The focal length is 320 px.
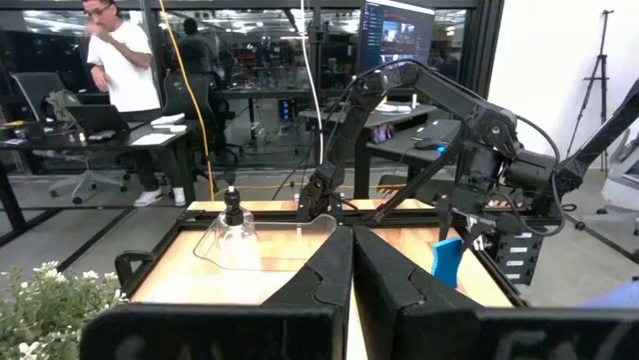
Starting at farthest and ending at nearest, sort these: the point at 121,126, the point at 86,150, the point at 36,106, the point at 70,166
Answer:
the point at 70,166 → the point at 36,106 → the point at 121,126 → the point at 86,150

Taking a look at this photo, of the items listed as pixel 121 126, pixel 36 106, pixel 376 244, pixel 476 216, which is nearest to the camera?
pixel 376 244

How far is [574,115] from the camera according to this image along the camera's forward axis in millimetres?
3113

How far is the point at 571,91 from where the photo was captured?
9.951ft

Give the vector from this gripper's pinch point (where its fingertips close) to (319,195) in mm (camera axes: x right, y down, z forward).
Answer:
(-18, 9, 690)

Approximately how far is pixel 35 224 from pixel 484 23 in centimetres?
397.1

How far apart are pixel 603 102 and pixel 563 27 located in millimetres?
837

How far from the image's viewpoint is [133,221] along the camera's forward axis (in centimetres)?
242.0

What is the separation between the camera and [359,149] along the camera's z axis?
55.81 inches

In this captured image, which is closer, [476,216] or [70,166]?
[476,216]

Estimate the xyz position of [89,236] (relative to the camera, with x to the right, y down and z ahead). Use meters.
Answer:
(-1.618, 0.365, 2.224)

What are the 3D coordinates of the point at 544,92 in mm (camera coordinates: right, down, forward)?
(2113, -867, 3039)

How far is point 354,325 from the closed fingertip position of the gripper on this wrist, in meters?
0.49

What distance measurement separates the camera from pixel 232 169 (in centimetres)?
343.3

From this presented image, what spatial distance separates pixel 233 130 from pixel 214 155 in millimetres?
357

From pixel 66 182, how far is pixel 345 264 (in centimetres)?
375.4

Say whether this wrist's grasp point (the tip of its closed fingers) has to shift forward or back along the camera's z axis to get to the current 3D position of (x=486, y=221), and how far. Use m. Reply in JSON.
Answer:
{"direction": "forward", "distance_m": 0.451}

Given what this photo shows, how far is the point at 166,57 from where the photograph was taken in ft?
10.13

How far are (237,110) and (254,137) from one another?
0.34 metres

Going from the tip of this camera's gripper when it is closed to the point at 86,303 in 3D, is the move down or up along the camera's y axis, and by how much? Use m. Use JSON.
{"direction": "down", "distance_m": 0.108}

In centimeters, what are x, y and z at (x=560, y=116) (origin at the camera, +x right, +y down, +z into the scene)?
(232.5, -65.7, 311.9)

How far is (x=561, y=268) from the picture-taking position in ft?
6.15

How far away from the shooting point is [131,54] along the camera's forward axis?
2.08m

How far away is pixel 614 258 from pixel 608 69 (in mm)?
1979

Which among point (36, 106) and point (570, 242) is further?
point (36, 106)

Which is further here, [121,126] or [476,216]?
[121,126]

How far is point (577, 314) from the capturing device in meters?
0.03
